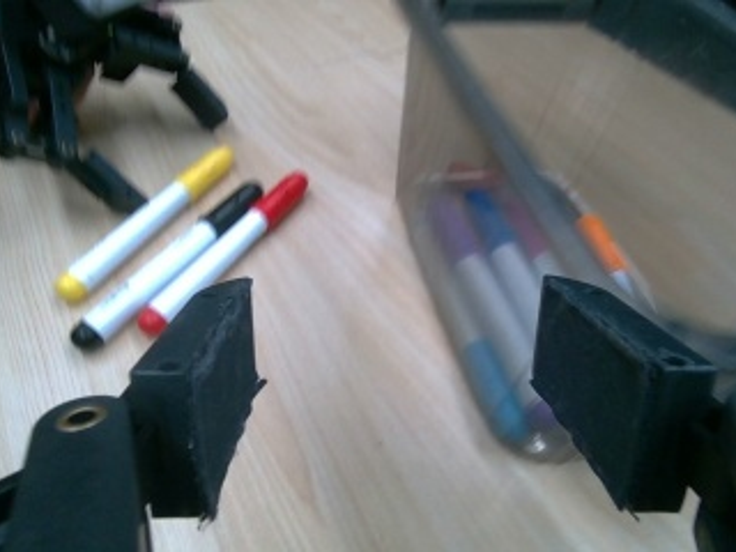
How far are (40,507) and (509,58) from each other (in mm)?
313

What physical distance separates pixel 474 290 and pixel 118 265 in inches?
7.35

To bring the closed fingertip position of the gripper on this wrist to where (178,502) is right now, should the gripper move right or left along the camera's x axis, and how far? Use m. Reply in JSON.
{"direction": "left", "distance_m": 0.032}

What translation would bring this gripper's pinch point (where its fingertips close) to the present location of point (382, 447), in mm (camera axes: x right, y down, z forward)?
(1, 68, 110)

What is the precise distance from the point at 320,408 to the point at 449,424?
0.060m

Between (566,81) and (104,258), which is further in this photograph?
(566,81)

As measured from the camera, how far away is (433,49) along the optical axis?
0.194 m

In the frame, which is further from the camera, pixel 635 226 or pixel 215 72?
pixel 215 72

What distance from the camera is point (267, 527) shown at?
19.6 centimetres

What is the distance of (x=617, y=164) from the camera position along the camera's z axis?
31.7cm

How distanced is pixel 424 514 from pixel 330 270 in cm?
13.5

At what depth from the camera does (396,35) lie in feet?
1.551

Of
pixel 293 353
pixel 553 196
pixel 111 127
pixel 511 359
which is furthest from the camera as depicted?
pixel 111 127

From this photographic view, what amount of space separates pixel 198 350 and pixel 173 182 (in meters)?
0.246

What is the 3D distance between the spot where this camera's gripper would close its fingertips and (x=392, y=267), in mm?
178

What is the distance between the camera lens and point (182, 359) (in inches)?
2.74

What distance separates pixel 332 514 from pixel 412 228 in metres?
0.164

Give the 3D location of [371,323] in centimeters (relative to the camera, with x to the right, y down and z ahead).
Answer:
(0.2, 2.5, 26.4)

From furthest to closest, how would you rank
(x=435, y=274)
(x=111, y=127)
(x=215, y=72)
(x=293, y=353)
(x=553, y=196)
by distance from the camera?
(x=215, y=72) → (x=111, y=127) → (x=435, y=274) → (x=293, y=353) → (x=553, y=196)

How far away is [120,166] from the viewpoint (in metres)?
0.316

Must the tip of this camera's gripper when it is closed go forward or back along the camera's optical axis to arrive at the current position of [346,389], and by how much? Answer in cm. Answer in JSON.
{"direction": "forward", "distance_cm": 12.6}

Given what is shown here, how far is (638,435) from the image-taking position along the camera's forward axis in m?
0.071

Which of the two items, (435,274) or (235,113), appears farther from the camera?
(235,113)

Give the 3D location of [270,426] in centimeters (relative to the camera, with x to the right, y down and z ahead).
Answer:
(-4.4, 6.8, 22.2)

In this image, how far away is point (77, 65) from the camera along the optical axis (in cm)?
27.0

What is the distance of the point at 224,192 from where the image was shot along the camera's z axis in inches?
12.34

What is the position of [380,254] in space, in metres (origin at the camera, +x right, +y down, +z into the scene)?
(0.007, -0.013, 0.295)
